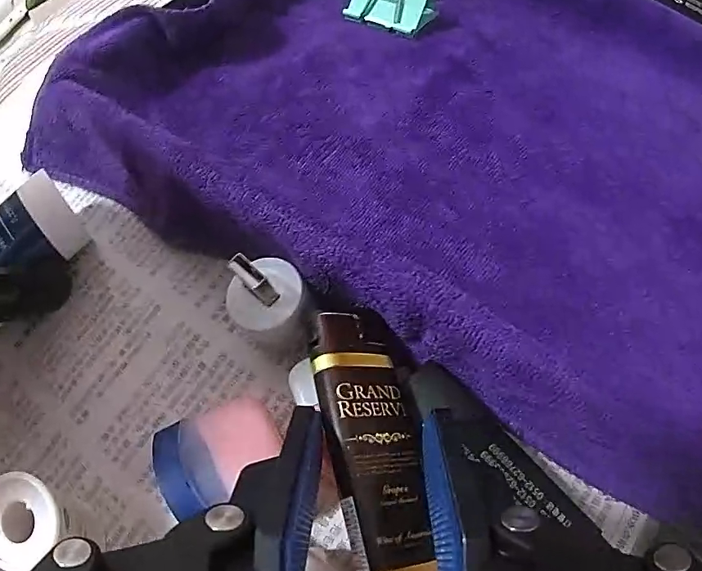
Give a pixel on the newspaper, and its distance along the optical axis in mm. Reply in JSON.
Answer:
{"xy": [166, 361], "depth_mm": 156}

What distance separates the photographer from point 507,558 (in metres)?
0.07

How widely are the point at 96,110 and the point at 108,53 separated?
46 mm

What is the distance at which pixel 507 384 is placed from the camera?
0.12 m

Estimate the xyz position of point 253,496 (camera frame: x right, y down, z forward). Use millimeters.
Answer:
(-18, 37, 83)

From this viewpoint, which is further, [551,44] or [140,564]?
[551,44]

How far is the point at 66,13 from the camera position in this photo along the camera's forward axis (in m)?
0.30

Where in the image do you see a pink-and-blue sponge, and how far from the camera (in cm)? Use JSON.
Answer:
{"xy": [215, 451], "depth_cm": 12.1}

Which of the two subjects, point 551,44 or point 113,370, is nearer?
point 113,370

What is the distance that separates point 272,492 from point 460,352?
5.9cm

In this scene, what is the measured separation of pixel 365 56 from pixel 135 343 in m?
0.16

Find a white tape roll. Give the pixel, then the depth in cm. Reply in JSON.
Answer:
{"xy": [19, 521], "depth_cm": 10.5}

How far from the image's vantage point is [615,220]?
0.534ft

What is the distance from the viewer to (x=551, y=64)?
0.21 meters

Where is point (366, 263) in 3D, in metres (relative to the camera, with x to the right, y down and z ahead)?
(0.004, -0.005, 0.123)

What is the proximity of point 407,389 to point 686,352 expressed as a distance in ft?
0.31

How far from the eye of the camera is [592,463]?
116 mm

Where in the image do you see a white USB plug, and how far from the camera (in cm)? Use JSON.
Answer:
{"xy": [264, 294], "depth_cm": 13.7}

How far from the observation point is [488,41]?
21.9cm

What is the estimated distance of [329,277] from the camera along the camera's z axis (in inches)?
5.24

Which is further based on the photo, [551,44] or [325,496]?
[551,44]
